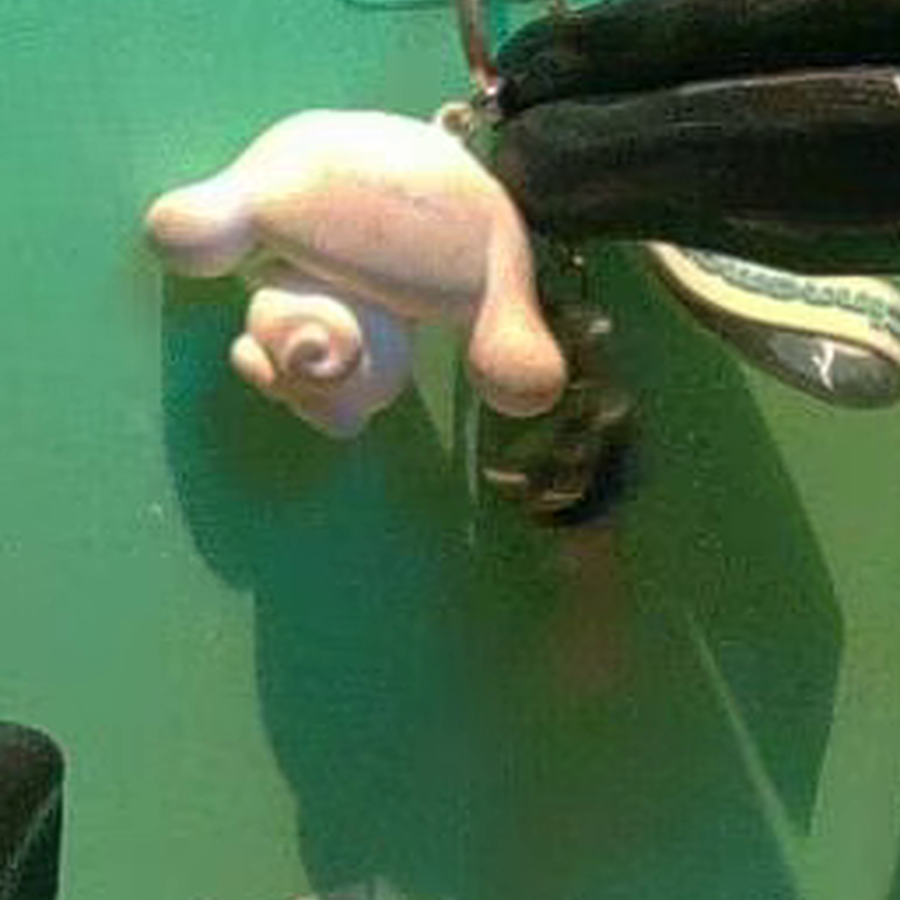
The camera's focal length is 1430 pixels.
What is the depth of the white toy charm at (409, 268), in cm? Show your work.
Physical size ≈ 3.8 cm
Opposite edges: (241, 374), (514, 203)
Size in the image = √((514 - 241)² + (374 - 203)²) = 322 px
Distance = focal length · physical size / size in the image = 1430 · 3.8 / 322 = 16.9 cm
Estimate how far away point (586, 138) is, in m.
0.15
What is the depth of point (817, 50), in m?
0.15
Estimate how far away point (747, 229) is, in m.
0.15
